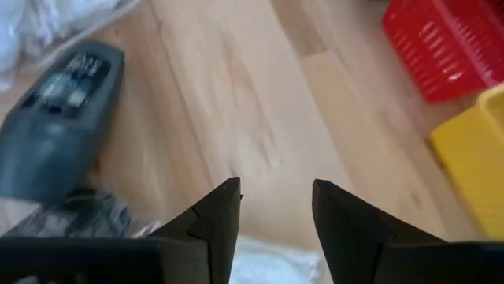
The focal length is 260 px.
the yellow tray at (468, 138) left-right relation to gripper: right
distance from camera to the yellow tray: 17.5 centimetres
